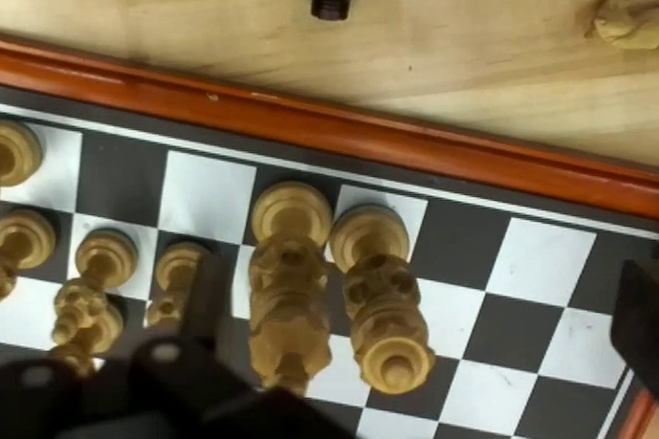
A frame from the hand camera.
<question>In this picture, how far from the camera is the white king near (289,283)?
a. 5.6 centimeters b. 11.7 centimeters c. 2.6 centimeters d. 24.7 centimeters</question>
<answer>d</answer>
<question>Give me the width of the white queen near (392,302), please.
a. 4.7 centimeters b. 2.9 centimeters c. 7.7 centimeters</question>
<answer>b</answer>
<question>Need depth of the white queen near (392,302) from the camera.
a. 24.8 centimeters b. 35.0 centimeters</question>
<answer>a</answer>
<question>The white king near (289,283) to the white queen near (392,302), how far?
a. 3.7 centimeters b. 5.8 centimeters</question>
<answer>a</answer>
